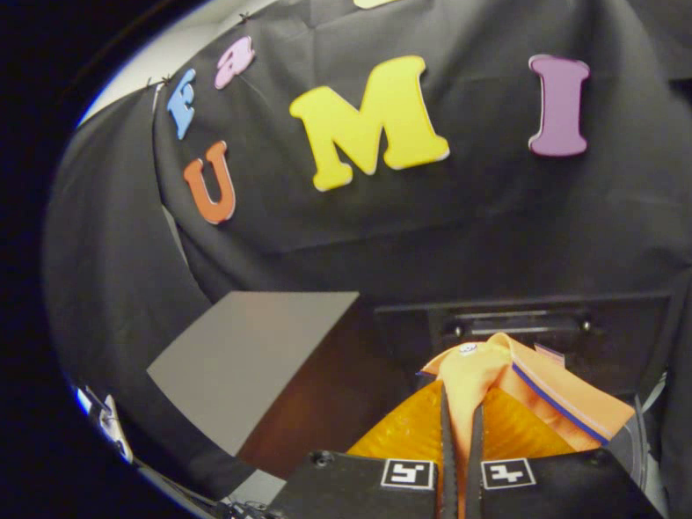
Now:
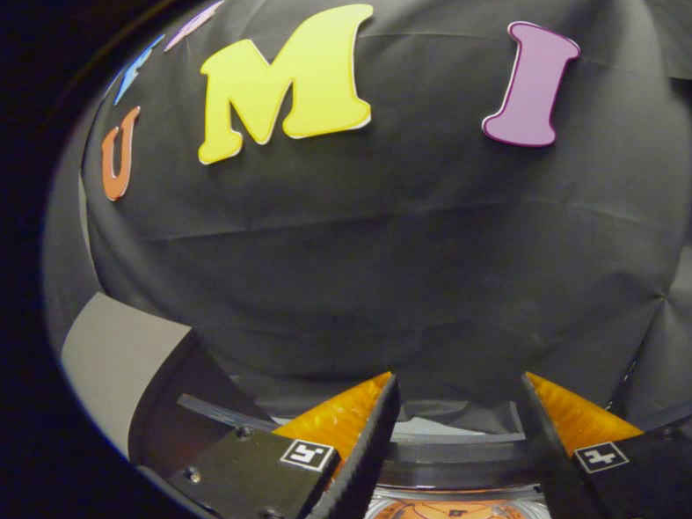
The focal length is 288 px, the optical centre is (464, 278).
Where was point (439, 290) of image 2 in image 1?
[515, 273]
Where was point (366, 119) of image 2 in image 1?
[446, 151]
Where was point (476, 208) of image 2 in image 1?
[535, 207]
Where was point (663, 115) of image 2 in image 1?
[668, 112]
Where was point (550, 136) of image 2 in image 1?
[583, 145]
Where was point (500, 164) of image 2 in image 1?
[548, 172]
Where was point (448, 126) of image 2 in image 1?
[504, 147]
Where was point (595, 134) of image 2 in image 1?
[616, 138]
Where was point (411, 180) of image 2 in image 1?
[485, 191]
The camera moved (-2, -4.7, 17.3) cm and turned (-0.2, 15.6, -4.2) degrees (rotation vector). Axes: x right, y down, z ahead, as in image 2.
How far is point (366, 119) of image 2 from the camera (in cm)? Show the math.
Same point in image 1: (446, 151)
Lens distortion: too large to triangulate
Depth by eye: about 35.2 cm
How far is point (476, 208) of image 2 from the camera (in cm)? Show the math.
Same point in image 1: (535, 207)
Lens distortion: too large to triangulate
Depth by eye: about 51.5 cm
